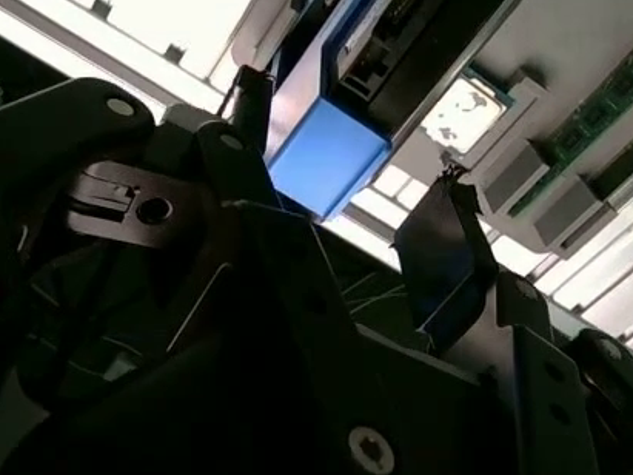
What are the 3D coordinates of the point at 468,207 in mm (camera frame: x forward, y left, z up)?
(143, -35, 7)

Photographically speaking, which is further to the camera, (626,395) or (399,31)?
(399,31)

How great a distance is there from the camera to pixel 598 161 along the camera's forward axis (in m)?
0.312

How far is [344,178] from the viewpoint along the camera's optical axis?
147 mm

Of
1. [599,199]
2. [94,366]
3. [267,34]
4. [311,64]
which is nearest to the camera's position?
[311,64]

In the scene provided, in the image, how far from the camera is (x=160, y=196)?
3.91 inches

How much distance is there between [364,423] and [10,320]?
0.039 m

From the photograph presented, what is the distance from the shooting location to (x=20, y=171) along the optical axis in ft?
0.259

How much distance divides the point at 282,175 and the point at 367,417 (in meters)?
0.087

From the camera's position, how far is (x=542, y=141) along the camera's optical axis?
0.305m

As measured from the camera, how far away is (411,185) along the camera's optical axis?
329mm

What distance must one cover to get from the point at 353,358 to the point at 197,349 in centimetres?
2.0

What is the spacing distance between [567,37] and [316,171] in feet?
0.621

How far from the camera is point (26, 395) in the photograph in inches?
2.65

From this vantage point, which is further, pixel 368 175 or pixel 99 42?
pixel 99 42

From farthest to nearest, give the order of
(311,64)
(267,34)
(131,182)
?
1. (267,34)
2. (311,64)
3. (131,182)

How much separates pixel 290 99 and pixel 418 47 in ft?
0.142

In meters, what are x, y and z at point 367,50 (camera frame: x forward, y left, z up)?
(0.134, -0.011, 0.042)

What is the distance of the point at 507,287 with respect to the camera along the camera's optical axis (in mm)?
121

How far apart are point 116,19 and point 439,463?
0.866ft

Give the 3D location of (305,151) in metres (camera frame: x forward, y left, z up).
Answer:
(0.143, 0.003, 0.020)

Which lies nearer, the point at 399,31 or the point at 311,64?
the point at 399,31

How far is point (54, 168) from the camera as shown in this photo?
83 mm
